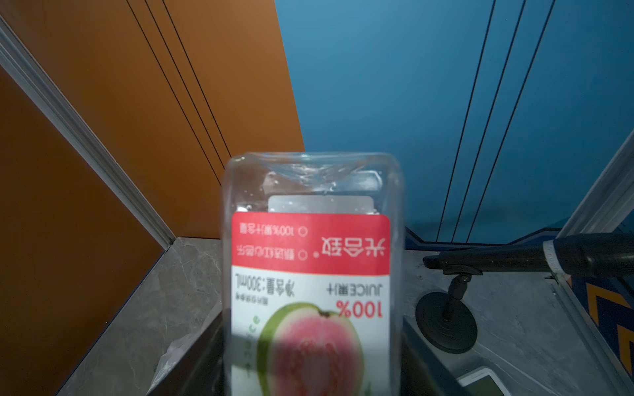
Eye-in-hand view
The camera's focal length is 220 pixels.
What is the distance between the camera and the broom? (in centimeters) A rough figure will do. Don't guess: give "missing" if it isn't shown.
missing

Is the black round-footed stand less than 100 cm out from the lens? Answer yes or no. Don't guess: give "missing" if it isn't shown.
yes

